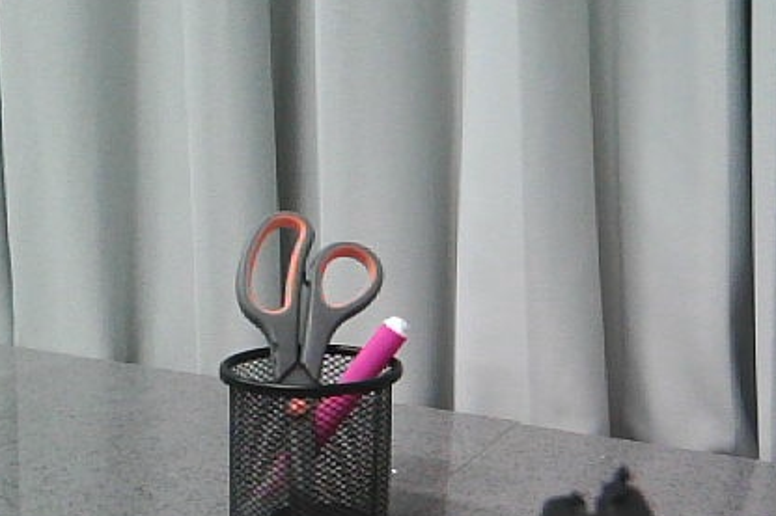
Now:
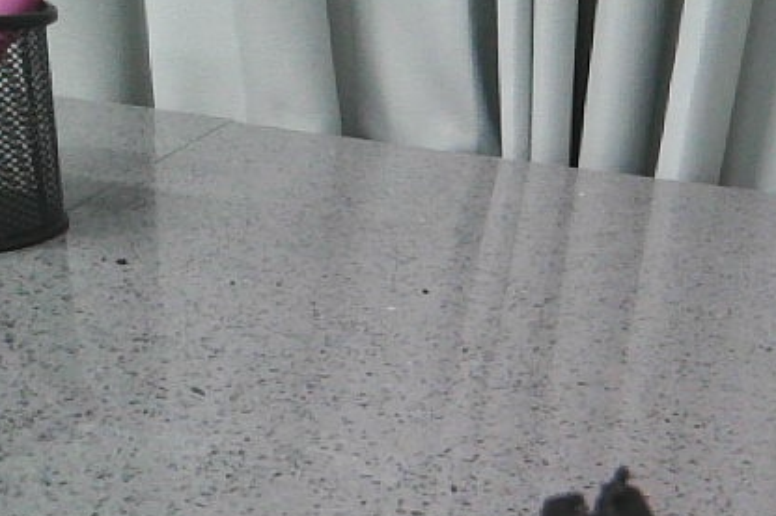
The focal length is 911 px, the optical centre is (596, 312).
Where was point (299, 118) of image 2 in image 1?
[575, 423]
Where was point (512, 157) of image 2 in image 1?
[769, 459]
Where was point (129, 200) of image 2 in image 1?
[437, 514]
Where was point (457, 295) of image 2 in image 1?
out of view
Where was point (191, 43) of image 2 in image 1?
[490, 359]
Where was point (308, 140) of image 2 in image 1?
[582, 442]
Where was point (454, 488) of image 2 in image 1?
out of view
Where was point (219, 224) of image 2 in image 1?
out of view
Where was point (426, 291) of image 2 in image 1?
out of view
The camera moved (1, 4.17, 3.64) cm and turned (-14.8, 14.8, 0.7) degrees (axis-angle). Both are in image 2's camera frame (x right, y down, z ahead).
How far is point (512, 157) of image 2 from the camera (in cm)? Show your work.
Match in image 1: (769, 459)
Lens distortion: small
Without the rotation = (769, 459) rotated by (14.8, -14.8, -0.7) degrees = (530, 220)
Parallax in y = 220 − 157 = 63 px
Pixels from centre = 220 − 312 = -92 px
Depth = (focal length × move down − pixels from centre × move ahead) ÷ parallax = (911 × 4.17 − (-92) × 3.64) ÷ 63 = (3798.87 − (-334.88)) ÷ 63 = 4133.75 ÷ 63 = 65.6 cm
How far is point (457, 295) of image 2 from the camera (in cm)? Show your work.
Match in image 1: out of view, so can't triangulate
Depth by eye ≈ 41.7 cm
